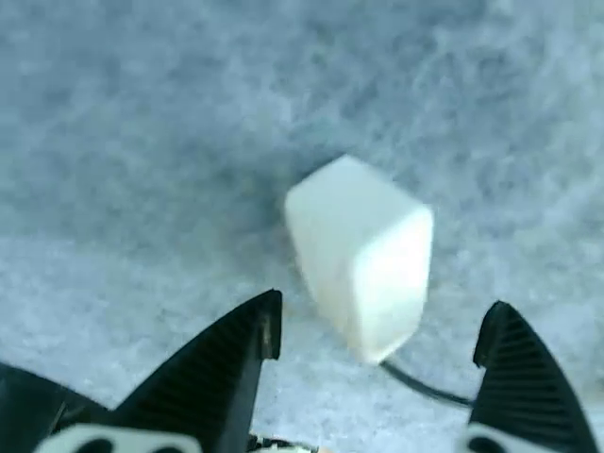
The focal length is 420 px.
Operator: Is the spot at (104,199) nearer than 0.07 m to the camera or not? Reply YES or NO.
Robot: NO
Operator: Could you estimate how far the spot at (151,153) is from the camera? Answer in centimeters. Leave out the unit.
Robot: 11.5
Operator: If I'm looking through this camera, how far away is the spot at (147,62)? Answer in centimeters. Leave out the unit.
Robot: 9.8
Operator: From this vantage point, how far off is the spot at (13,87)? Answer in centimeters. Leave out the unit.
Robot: 10.5
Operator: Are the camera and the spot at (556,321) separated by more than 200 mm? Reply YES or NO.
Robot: NO
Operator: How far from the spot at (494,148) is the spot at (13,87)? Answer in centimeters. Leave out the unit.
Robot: 12.0
